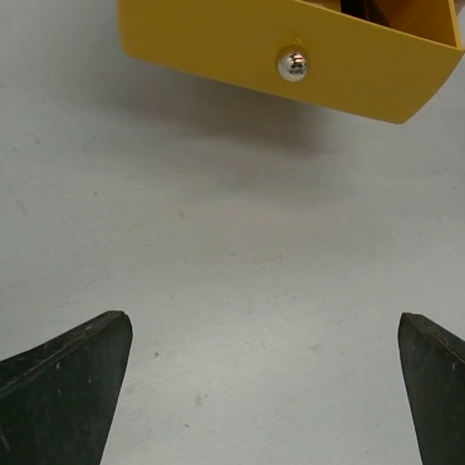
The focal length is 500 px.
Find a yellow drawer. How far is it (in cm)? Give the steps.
Position in the image: (192, 19)
Opposite edges: (122, 42), (460, 42)
Size in the image = 460 − 122 = 338 px
True size ≈ 22.6 cm
Distance = focal length × true size ÷ size in the image = 500 × 22.6 ÷ 338 = 33.4 cm
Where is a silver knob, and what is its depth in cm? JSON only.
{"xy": [293, 65], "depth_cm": 32.1}
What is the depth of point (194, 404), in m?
0.355
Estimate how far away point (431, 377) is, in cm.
11.8
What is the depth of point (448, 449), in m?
0.106
